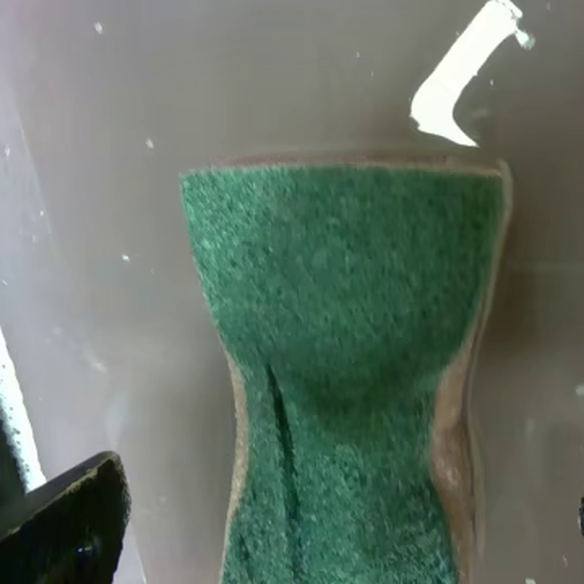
**Question:** Compute the x-y correction (gripper frame, no approach) needed to point the gripper at the green sponge near (344, 325). A rough figure will do.
**Answer:** Left: 0 centimetres and up: 3 centimetres

**Question:** Report the depth value at the green sponge near (344, 325). A rough figure will do.
**Answer:** 9 centimetres

